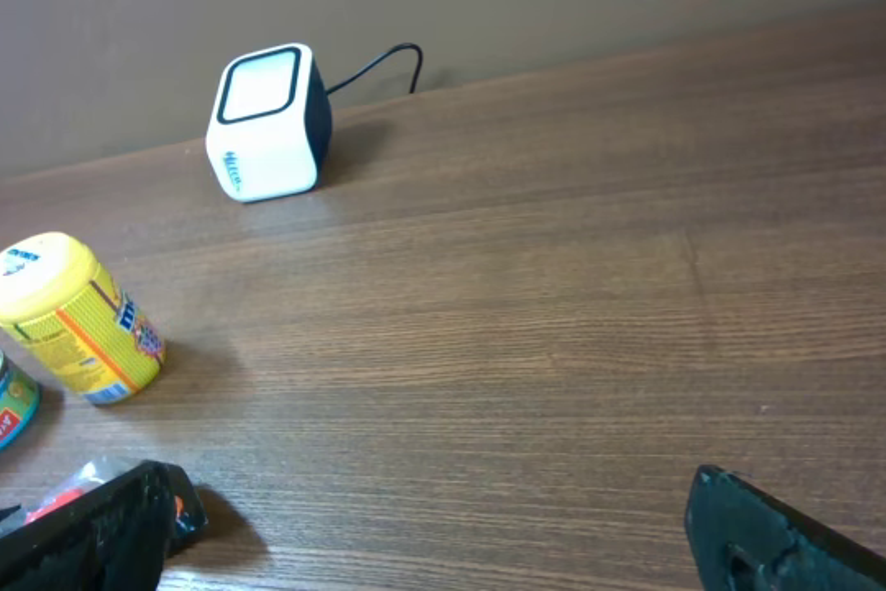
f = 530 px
grip width for the can at (48, 293)	0.056 meters.
the can at (48, 293) observed depth	0.263 meters.
